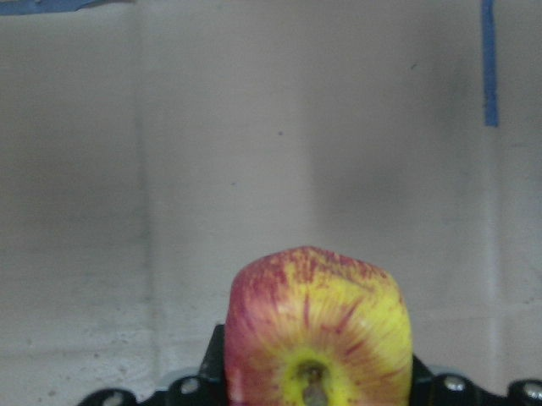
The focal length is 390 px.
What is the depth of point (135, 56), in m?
0.266
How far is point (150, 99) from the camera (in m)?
0.267
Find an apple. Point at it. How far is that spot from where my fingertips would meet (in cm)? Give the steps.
Where the fingertips would meet: pixel (302, 345), depth ≈ 16.0 cm
Apple: pixel (317, 327), depth ≈ 12.6 cm
Forward = object depth − fingertip depth = 12.6 − 16.0 = -3.4 cm
Right of the fingertips ≈ 0.2 cm
Down from the fingertips ≈ -1.8 cm
Distance = √(forward² + right² + down²) = √((-3.4)² + 0.2² + (-1.8)²) = 3.9 cm
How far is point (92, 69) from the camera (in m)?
0.265
